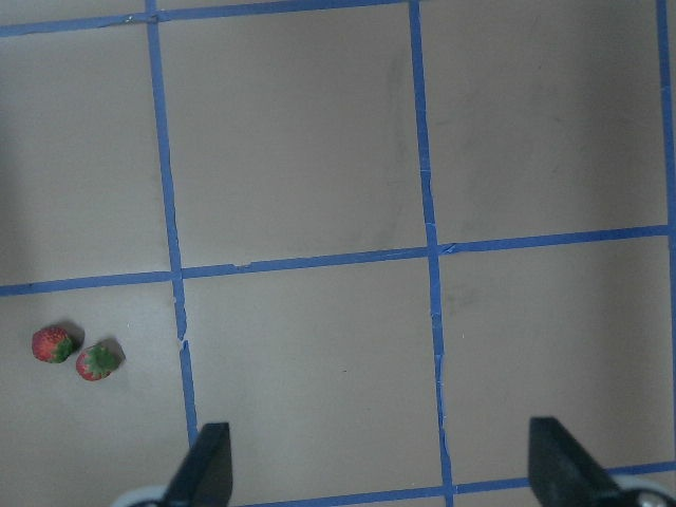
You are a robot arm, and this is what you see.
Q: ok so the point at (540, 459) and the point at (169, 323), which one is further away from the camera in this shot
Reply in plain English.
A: Between the point at (540, 459) and the point at (169, 323), the greater distance from the camera belongs to the point at (169, 323).
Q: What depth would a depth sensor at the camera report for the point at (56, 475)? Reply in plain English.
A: Along the camera's viewing axis, the point at (56, 475) is 47.4 cm out.
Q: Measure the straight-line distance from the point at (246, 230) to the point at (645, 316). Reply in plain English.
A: The real-world distance between the point at (246, 230) and the point at (645, 316) is approximately 39.8 cm.
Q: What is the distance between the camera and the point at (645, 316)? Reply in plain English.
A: The camera is separated from the point at (645, 316) by 48.1 cm.
